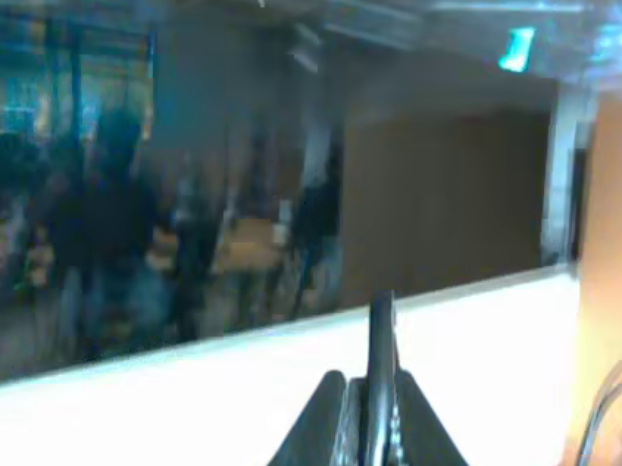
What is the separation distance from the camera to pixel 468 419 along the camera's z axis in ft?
2.68

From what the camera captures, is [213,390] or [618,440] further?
[618,440]

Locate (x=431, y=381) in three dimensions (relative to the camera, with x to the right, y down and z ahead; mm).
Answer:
(194, 238, 752)

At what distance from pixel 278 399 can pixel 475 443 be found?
42.6 cm

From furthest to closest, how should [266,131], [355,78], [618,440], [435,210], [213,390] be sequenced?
1. [618,440]
2. [435,210]
3. [355,78]
4. [266,131]
5. [213,390]

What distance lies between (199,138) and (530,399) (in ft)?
2.59

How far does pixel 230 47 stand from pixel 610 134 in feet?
2.26

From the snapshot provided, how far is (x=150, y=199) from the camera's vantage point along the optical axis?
22.83 inches

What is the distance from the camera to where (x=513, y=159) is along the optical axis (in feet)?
2.95

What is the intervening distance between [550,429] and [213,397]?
0.76 m

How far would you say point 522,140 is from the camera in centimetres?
90.4

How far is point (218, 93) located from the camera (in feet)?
1.97

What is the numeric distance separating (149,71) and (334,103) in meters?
0.25

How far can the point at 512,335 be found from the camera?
0.85 m

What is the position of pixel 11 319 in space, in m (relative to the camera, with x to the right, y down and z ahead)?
(-0.305, 0.089, 0.528)

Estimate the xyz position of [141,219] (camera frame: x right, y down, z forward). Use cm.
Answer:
(-19.3, -1.6, 57.8)

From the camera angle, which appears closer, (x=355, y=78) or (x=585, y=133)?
(x=355, y=78)

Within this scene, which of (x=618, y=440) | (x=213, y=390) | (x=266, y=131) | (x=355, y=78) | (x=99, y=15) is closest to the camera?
(x=99, y=15)

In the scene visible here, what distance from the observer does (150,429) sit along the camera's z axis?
0.57 m

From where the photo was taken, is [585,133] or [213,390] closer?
[213,390]

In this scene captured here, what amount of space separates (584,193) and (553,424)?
496mm

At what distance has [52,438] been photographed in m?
0.53

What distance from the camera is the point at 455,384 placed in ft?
2.57
